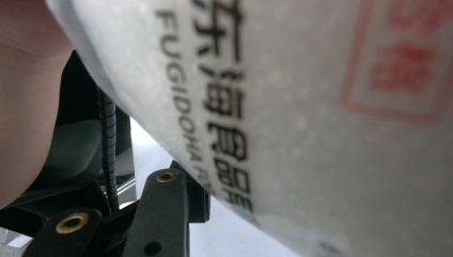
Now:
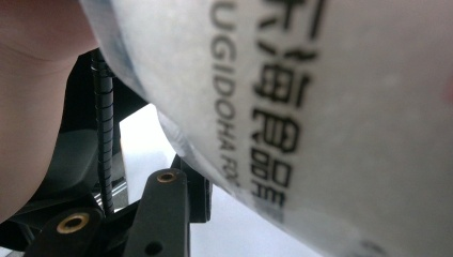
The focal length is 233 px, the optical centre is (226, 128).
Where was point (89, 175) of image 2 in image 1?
[93, 164]
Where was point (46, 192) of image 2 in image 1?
[51, 180]
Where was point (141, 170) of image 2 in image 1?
[149, 161]
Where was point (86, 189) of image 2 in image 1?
[91, 177]
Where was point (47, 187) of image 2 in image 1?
[52, 176]
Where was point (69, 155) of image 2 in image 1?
[75, 144]
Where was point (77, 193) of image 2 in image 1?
[81, 182]
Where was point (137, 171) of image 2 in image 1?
[145, 162]
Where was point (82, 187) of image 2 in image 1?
[87, 177]
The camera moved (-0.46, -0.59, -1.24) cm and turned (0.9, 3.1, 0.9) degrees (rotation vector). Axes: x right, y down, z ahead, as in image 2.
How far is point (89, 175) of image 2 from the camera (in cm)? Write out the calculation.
Match in image 1: (93, 164)
Lens distortion: small
Without the rotation = (93, 164) rotated by (-0.9, -3.1, -0.9) degrees = (76, 171)
Disparity in x = 76 - 89 = -13 px
Pixels from centre = 76 - 226 = -150 px
Depth = (focal length * move right - pixels from centre * move ahead) / disparity = (233 * (-0.46) - (-150) * (-1.24)) / (-13) = (-107.18 - 186) / (-13) = -293.18 / (-13) = 22.6 cm
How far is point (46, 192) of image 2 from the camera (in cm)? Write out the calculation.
Match in image 1: (51, 180)
Lens distortion: small
Without the rotation = (51, 180) rotated by (-0.9, -3.1, -0.9) degrees = (31, 189)
Disparity in x = 31 - 46 = -15 px
Pixels from centre = 31 - 226 = -195 px
Depth = (focal length * move right - pixels from centre * move ahead) / disparity = (233 * (-0.46) - (-195) * (-1.24)) / (-15) = (-107.18 - 241.8) / (-15) = -348.98 / (-15) = 23.3 cm
